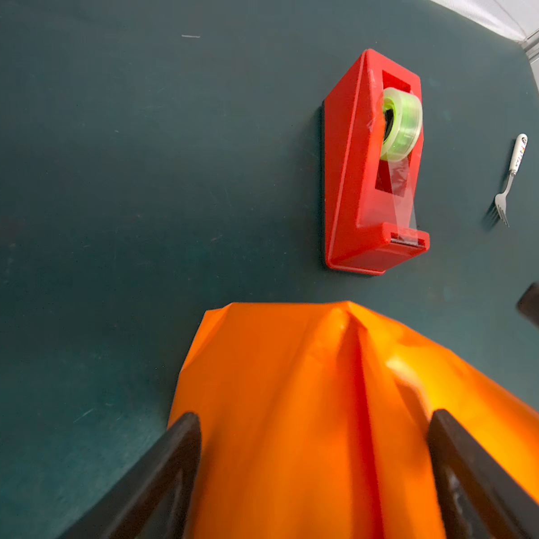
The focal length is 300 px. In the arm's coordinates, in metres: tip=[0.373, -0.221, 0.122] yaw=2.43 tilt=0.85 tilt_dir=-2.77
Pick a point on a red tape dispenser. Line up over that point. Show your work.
Red tape dispenser: at (373, 105)
Spot straight below the gripper: (309, 436)
Error right in the image ≈ 0.079 m
Error up in the image ≈ 0.183 m
Image right, in the arm's axes = (cos(yaw), sin(yaw)) = (cos(2.43), sin(2.43)) = (-0.757, 0.653)
Image up, in the arm's axes = (-sin(yaw), cos(yaw)) = (-0.653, -0.757)
Move = error right × image right + error up × image up = 0.079 × (-0.757, 0.653) + 0.183 × (-0.653, -0.757) = (-0.179, -0.087) m
New position = tip + move = (0.373, -0.221) + (-0.179, -0.087) = (0.194, -0.308) m
Distance to move = √((-0.179)² + (-0.087)²) = 0.199 m
Already lined up (within 0.02 m)? 0.199 ≥ 0.02, so no
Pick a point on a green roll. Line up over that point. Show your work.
Green roll: at (403, 105)
Spot straight below the gripper: (309, 436)
Error right in the image ≈ 0.092 m
Error up in the image ≈ 0.175 m
Image right, in the arm's axes = (cos(yaw), sin(yaw)) = (cos(2.43), sin(2.43)) = (-0.757, 0.653)
Image up, in the arm's axes = (-sin(yaw), cos(yaw)) = (-0.653, -0.757)
Move = error right × image right + error up × image up = 0.092 × (-0.757, 0.653) + 0.175 × (-0.653, -0.757) = (-0.184, -0.072) m
New position = tip + move = (0.373, -0.221) + (-0.184, -0.072) = (0.189, -0.293) m
Distance to move = √((-0.184)² + (-0.072)²) = 0.198 m
Already lined up (within 0.02 m)? 0.198 ≥ 0.02, so no
